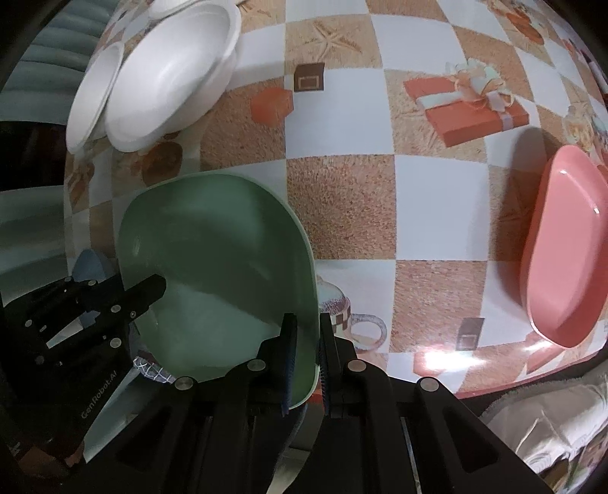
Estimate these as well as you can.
From where this photo was taken, how far away is the surface at x=395, y=69? Report lengths in millimetres. Number only. -> 133
Distance from the surface at x=278, y=154 to the surface at x=375, y=279? Report lengths in millimetres. Number only. -> 122
Depth ordering question: the surface at x=261, y=227 in front of the surface at x=375, y=279 relative to the camera? -> Yep.
